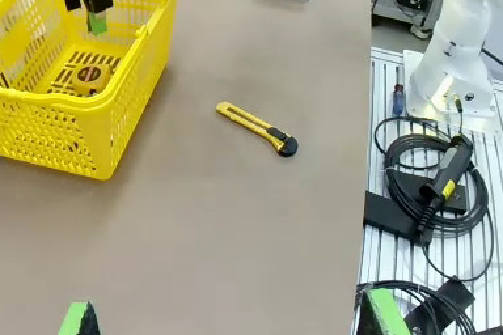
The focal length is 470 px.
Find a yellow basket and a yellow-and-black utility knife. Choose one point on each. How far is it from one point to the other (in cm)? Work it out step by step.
Yellow basket: pixel (9, 64), depth ≈ 66.4 cm
Yellow-and-black utility knife: pixel (286, 144), depth ≈ 68.9 cm
Gap in the image plane ≈ 43.2 cm
Depth gap = 68.9 − 66.4 = 2.5 cm
Straight-line distance = √(gap in the image plane² + depth gap²) = √(43.2² + 2.5²) = 43.3 cm
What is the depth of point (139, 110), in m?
0.684
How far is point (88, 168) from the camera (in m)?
0.615
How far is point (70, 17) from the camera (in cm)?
79.0
